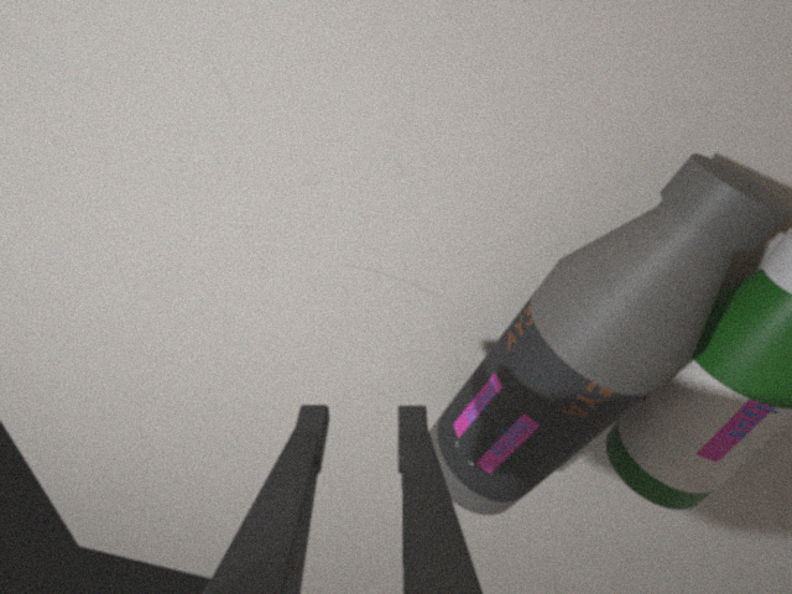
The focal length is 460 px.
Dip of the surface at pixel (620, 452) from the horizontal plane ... 75°
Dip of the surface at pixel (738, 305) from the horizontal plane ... 86°
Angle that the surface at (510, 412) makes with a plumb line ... 51°
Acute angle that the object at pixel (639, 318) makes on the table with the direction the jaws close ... 69°
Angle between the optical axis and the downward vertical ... 39°
